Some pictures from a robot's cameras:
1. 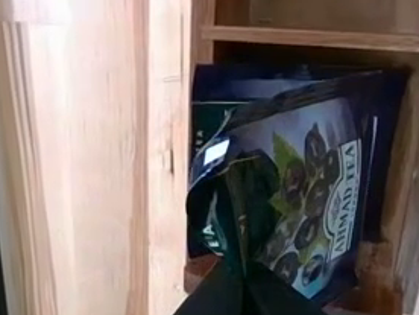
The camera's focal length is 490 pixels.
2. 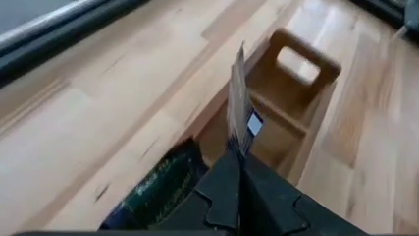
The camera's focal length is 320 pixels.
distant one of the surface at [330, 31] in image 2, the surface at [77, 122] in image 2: surface at [330, 31] in image 2
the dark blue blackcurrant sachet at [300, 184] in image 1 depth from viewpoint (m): 0.115
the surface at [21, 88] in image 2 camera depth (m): 0.235
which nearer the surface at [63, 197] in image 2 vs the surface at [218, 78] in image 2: surface at [63, 197] in image 2
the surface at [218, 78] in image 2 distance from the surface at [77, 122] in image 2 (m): 0.140
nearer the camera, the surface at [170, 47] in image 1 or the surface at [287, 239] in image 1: surface at [287, 239] in image 1
